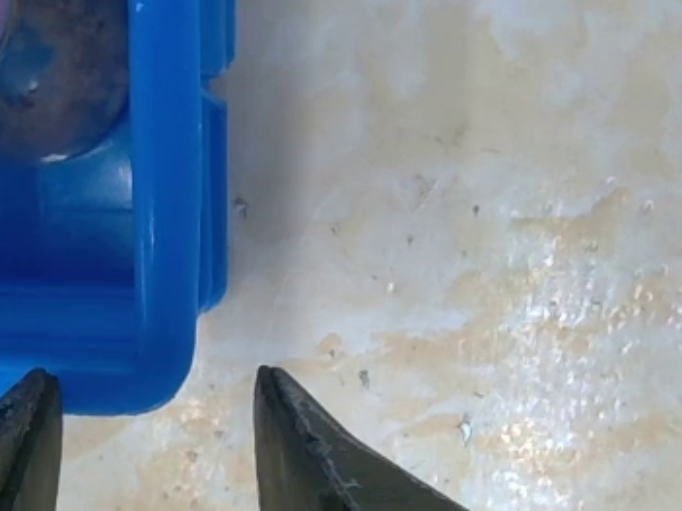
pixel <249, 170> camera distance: 225 mm
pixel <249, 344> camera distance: 231 mm
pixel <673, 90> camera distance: 223 mm
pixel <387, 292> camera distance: 229 mm
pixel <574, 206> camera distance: 227 mm
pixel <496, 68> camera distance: 222 mm
